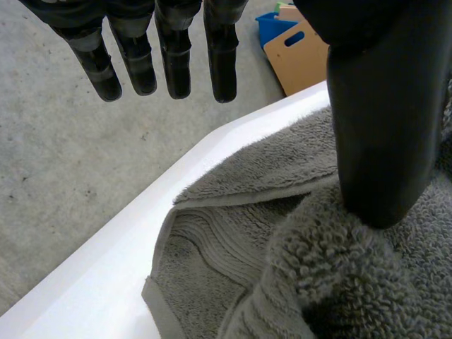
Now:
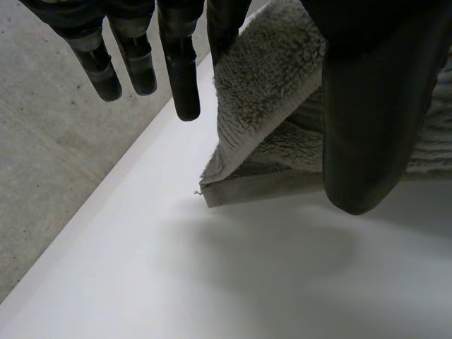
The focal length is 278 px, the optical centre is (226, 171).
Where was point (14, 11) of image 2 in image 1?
out of view
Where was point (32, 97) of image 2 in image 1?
out of view
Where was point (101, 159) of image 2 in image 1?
[28, 269]
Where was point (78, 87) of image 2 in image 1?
[24, 178]
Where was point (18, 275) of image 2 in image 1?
out of view
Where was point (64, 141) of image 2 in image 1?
out of view
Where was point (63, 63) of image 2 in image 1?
[13, 150]
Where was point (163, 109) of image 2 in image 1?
[125, 208]
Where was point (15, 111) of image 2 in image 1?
out of view
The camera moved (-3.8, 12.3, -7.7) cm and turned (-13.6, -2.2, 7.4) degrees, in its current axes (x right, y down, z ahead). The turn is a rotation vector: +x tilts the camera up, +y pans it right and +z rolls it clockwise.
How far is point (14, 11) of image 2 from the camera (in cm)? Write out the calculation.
Match in image 1: out of view, so can't triangulate
Estimated depth ≈ 54.1 cm
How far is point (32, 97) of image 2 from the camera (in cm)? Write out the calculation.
Match in image 1: out of view, so can't triangulate
Estimated depth ≈ 54.3 cm
